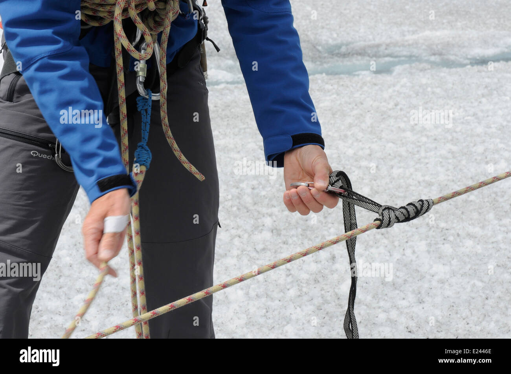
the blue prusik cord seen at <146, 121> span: 0.4 ft
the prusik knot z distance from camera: 4.0 ft
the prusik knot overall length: 0.3 ft
